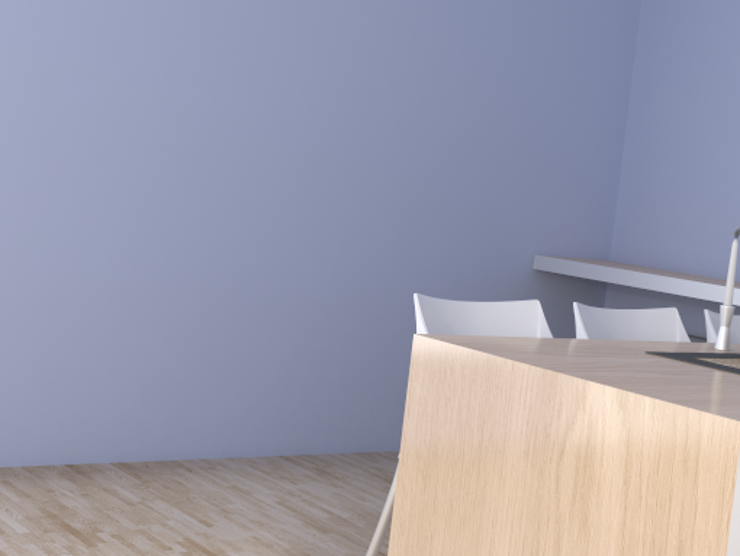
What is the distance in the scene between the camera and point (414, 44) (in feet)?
16.6

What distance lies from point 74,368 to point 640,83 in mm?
2793

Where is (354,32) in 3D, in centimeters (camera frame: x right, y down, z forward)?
(-6, -93, 488)

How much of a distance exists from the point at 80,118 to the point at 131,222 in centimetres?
40

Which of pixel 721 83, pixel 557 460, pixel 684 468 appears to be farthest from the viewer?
pixel 721 83

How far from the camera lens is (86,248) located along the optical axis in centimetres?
441

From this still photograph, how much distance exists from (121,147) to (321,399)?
1.26 metres

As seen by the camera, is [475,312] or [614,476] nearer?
[614,476]

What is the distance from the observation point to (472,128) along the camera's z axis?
207 inches

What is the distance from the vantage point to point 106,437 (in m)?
4.54

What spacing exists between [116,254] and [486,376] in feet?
6.54

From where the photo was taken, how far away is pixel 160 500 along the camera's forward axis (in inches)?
163

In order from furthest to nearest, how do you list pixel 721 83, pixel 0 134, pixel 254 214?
pixel 721 83, pixel 254 214, pixel 0 134

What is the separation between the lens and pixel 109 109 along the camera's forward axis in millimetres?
4391

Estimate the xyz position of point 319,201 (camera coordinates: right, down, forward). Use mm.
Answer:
(-187, -292, 4894)

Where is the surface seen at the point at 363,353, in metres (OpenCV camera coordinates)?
(-0.02, 0.30, 5.10)

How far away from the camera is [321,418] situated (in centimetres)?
502

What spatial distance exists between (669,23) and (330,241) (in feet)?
6.14

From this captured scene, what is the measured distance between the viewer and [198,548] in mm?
3663

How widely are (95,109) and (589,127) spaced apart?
7.45ft

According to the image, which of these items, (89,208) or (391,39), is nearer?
(89,208)

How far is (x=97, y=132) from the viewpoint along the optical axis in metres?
4.38

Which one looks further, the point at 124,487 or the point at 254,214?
the point at 254,214
